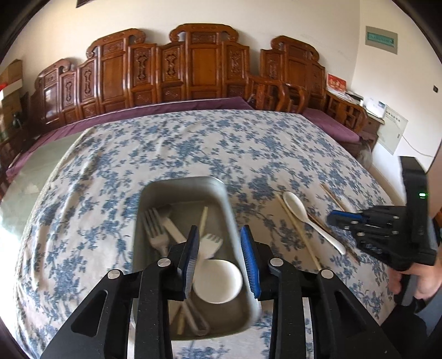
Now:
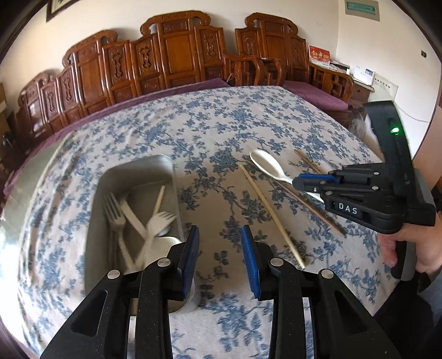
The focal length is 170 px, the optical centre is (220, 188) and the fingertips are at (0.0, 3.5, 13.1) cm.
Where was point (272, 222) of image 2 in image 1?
[305, 249]
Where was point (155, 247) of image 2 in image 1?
[206, 269]
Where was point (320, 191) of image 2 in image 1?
[353, 230]
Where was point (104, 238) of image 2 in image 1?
[143, 255]
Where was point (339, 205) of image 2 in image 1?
[368, 245]
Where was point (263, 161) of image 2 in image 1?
[291, 201]
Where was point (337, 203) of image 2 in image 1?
[367, 243]
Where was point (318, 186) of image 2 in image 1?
[350, 225]
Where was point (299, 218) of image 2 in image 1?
[325, 247]
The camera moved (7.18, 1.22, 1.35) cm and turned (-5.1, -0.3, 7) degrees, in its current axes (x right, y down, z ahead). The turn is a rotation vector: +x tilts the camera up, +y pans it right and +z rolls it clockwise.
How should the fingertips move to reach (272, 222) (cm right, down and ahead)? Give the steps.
Match in image 1: (305, 249)
Lens distortion: too large to triangulate
Depth ≈ 22.1 cm
Right of the camera ≈ 7.0 cm
Down from the camera ≈ 4.6 cm
Offset = (right, down, depth) − fingertips = (7.0, 4.6, 22.1) − (0.0, 3.5, 13.1) = (7.0, 1.1, 9.0) cm
Would the fingertips close on that exact spot? no
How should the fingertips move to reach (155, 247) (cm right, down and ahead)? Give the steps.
Match in image 1: (206, 269)
Lens distortion: too large to triangulate
Depth ≈ 18.2 cm
Right of the camera ≈ -7.7 cm
Down from the camera ≈ 7.0 cm
Offset = (right, down, depth) − fingertips = (-7.7, 7.0, 18.2) − (0.0, 3.5, 13.1) = (-7.7, 3.5, 5.1) cm
Would the fingertips close on that exact spot? no
